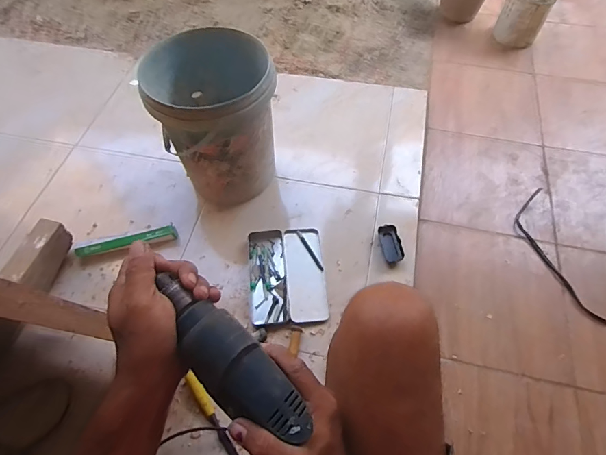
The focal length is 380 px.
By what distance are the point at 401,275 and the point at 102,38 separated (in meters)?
1.523

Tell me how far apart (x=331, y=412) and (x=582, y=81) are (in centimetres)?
164.3

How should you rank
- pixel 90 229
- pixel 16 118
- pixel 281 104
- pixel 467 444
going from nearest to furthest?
1. pixel 467 444
2. pixel 90 229
3. pixel 281 104
4. pixel 16 118

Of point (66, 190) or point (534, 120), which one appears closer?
point (66, 190)

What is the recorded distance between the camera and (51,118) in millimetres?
1465

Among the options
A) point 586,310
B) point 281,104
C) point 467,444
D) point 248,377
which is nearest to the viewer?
point 248,377

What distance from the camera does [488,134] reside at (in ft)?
4.332

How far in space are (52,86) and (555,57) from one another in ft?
6.478

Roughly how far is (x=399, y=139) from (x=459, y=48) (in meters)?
0.632

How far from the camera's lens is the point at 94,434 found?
34.2 centimetres

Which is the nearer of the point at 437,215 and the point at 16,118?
the point at 437,215

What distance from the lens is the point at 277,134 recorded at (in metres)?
1.237

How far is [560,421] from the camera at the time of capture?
85.0 cm

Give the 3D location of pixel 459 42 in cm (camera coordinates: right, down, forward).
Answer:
(65.0, -76.6, 158.2)

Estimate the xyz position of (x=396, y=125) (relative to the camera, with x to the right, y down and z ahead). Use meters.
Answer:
(0.315, -0.342, 1.277)

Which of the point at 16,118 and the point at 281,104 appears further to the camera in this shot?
the point at 16,118

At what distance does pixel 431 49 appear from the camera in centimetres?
155.7

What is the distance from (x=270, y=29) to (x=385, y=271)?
1122 millimetres

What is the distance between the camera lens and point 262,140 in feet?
3.265

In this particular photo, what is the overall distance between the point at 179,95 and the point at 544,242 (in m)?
1.083

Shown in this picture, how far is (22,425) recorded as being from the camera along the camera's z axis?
0.838 meters

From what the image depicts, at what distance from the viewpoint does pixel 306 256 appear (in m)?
1.028

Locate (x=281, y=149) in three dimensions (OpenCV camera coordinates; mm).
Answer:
(-66, -246, 1209)
